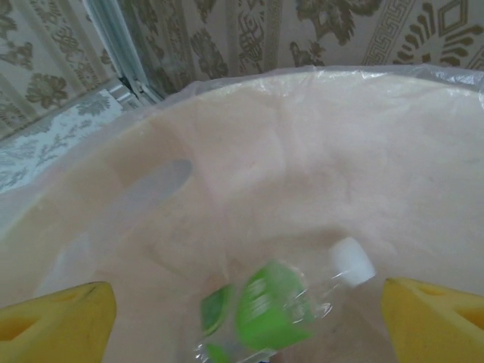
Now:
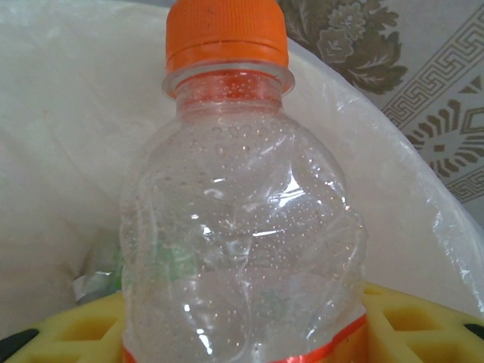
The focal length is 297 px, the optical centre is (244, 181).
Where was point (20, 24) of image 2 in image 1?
[277, 95]
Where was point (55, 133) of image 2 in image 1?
[252, 181]
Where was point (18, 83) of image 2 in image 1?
[250, 141]
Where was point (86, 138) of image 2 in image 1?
[273, 186]
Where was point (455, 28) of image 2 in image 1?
out of view
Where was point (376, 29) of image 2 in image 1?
out of view
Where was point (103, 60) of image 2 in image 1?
[326, 121]
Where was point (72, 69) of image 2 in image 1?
[295, 129]
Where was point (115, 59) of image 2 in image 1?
[338, 121]
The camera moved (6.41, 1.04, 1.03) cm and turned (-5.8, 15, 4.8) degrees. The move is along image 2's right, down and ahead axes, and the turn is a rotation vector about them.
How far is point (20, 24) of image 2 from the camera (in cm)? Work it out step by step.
Same point in image 1: (277, 95)
Lens distortion: small
With the camera's turn undone = (277, 95) rotated by (5.8, -15, -4.8) degrees = (190, 61)
Shift in x = 190 - 20 = 170 px
Pixels from centre = 190 - 244 = -54 px
Depth = (focal length * move right - pixels from centre * move ahead) / shift = (297 * 6.41 - (-54) * 1.03) / 170 = (1903.77 - (-55.62)) / 170 = 1959.39 / 170 = 11.5 cm
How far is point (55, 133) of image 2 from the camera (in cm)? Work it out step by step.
Same point in image 1: (252, 181)
Lens distortion: small
With the camera's turn undone = (252, 181) rotated by (5.8, -15, -4.8) degrees = (171, 153)
Shift in x = 171 - 55 = 116 px
Pixels from centre = 171 - 244 = -73 px
Depth = (focal length * move right - pixels from centre * move ahead) / shift = (297 * 6.41 - (-73) * 1.03) / 116 = (1903.77 - (-75.19)) / 116 = 1978.96 / 116 = 17.1 cm
